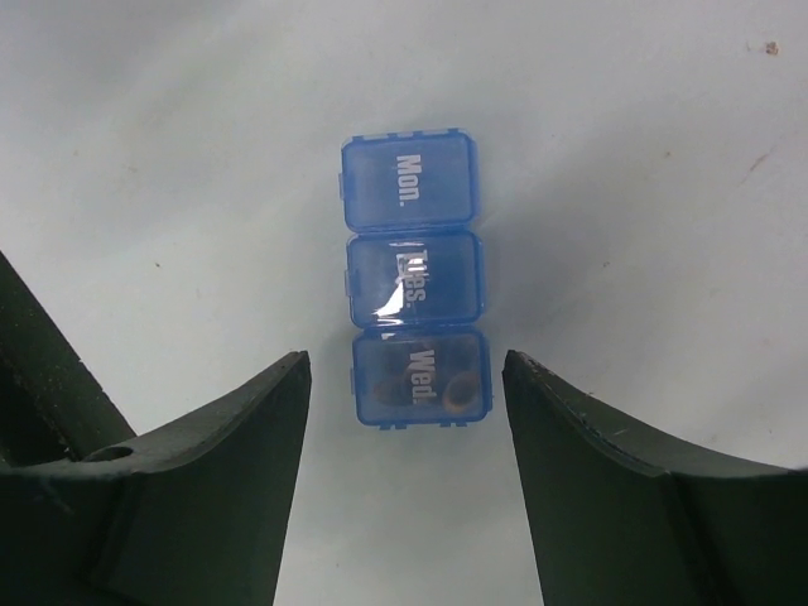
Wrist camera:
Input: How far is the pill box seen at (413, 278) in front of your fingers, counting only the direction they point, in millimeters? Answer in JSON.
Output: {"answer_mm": 17}
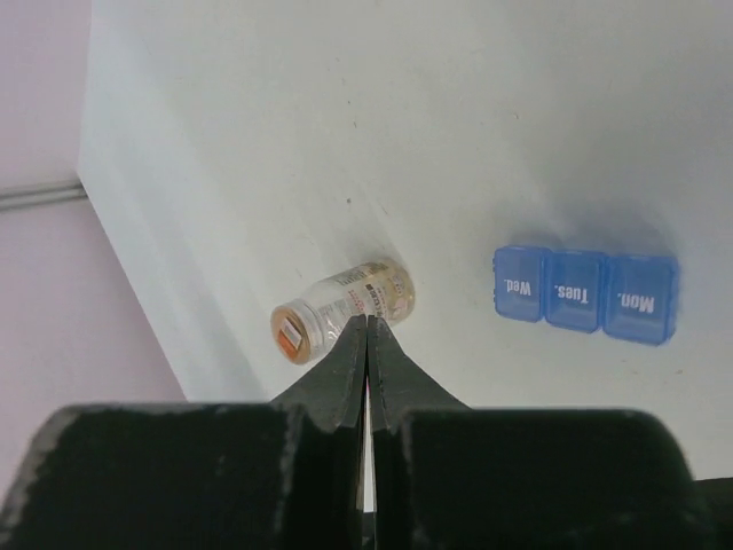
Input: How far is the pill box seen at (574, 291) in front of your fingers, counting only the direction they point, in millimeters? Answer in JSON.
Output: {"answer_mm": 52}
